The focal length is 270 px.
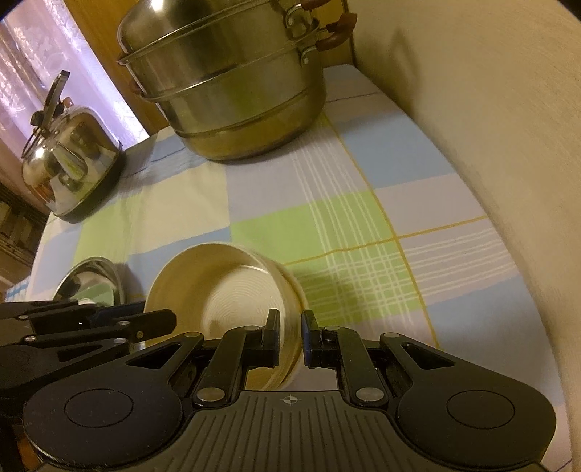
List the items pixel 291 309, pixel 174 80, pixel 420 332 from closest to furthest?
pixel 291 309
pixel 420 332
pixel 174 80

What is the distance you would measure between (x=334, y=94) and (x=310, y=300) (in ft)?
1.22

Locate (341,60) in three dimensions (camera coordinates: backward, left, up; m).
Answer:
(-0.476, -0.112, 0.414)

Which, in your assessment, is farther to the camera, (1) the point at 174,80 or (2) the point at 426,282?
(1) the point at 174,80

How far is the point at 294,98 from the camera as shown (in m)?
0.31

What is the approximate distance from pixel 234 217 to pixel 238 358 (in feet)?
0.89

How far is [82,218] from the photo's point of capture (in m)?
0.45

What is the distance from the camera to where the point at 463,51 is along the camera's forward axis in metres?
0.18

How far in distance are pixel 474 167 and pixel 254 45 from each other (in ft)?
0.94

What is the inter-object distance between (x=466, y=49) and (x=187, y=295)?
0.35 metres

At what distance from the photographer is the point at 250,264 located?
0.19 metres

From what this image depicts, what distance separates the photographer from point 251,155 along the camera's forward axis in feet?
1.20

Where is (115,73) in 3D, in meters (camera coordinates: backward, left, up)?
(-0.384, 0.361, 0.369)

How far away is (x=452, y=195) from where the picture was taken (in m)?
0.27

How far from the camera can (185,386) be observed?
6.7 centimetres

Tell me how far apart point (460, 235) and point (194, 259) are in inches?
9.94

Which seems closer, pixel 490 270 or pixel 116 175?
pixel 490 270

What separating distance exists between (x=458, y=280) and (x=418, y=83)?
276 mm

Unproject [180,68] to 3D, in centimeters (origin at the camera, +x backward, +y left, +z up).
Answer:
(-24.1, 12.5, 21.0)

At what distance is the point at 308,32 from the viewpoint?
9.74 inches

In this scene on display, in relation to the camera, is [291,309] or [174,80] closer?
[291,309]

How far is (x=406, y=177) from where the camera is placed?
295 millimetres

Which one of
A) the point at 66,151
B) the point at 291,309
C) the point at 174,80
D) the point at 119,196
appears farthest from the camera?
the point at 119,196
